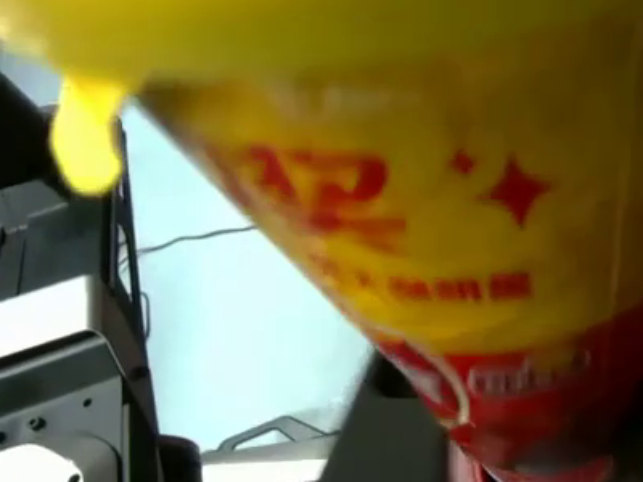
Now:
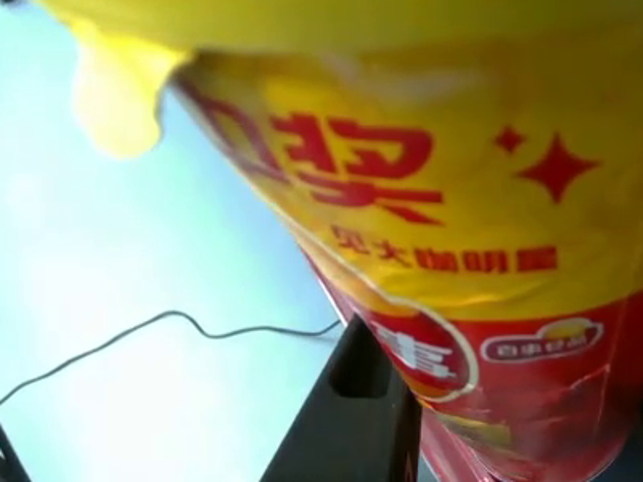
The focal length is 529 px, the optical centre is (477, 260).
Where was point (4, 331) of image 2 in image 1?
[182, 190]
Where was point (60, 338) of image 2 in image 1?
[218, 210]
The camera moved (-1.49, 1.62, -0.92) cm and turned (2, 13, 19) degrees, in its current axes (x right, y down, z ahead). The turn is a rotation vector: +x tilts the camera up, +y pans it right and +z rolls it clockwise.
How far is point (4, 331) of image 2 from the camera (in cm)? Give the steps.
In image 1: (182, 190)
Lens distortion: small
Without the rotation = (182, 190) rotated by (-2, -13, -19) degrees = (-5, 337)
Shift in x = -5 - 4 = -9 px, too small to triangulate
Depth ≈ 131.3 cm
